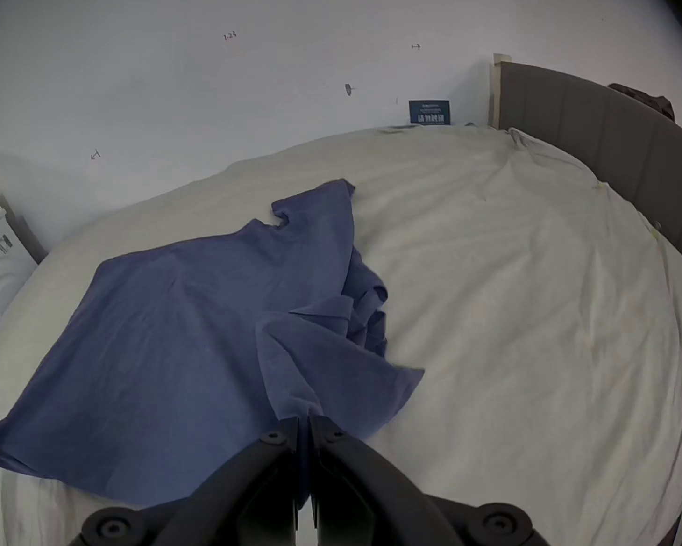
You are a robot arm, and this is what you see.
hey which is further back, the spot at (x=225, y=136) or the spot at (x=72, y=276)

The spot at (x=225, y=136).

How far does the spot at (x=433, y=184) sit from the spot at (x=342, y=315) (centimeters)? Round it.

39 cm.

need distance the spot at (x=72, y=276) to the spot at (x=225, y=136)
(in centimeters) Round it.

68 cm.

How far is the spot at (x=452, y=441) from where the picture was taken (centimeters)? Round it.

19 cm.

Please report the distance between the lens and the spot at (x=427, y=165). (in centimeters) Round it.

57 cm.

